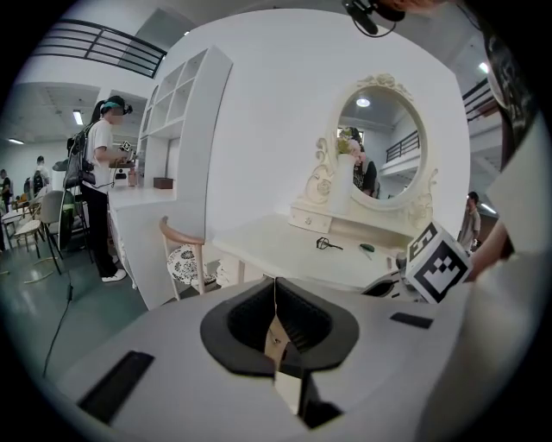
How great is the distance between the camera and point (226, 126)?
0.751 m

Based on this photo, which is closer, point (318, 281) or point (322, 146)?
point (318, 281)

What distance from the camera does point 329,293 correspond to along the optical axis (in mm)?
79

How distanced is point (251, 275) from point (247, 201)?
0.512 m

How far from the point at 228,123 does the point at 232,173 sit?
0.366 m

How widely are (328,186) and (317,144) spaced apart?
8.21 inches

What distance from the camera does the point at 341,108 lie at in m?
0.462

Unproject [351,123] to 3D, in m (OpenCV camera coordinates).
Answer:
(0.371, -0.457, 0.494)

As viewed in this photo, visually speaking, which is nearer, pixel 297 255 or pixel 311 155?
pixel 297 255

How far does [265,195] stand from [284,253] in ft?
1.542

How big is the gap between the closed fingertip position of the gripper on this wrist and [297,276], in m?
0.158

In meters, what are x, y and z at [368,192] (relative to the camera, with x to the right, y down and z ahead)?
(0.440, -0.123, 0.526)

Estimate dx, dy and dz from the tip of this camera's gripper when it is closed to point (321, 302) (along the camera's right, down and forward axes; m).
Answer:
(0.020, -0.003, -0.042)

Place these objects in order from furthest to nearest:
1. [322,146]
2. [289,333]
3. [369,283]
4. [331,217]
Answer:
[322,146]
[331,217]
[369,283]
[289,333]

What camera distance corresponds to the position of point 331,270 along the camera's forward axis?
270 millimetres

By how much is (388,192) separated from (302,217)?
17.25 inches

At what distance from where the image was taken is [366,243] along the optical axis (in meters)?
0.472

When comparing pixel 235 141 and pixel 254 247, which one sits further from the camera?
pixel 235 141

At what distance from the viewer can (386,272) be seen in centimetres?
27.2

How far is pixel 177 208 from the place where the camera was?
2.355 ft

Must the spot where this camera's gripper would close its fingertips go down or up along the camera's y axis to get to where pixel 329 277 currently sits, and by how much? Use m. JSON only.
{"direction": "down", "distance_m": 0.070}

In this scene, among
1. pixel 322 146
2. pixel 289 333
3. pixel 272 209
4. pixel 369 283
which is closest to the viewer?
pixel 289 333

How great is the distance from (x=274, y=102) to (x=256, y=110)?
12.2cm

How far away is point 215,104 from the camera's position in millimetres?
703

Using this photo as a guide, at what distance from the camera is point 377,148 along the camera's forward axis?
18.82 inches

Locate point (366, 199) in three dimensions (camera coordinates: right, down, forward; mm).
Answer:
(417, -83, 514)

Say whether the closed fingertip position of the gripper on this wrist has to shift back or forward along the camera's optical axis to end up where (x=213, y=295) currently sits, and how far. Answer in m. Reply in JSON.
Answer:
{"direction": "back", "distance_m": 0.032}
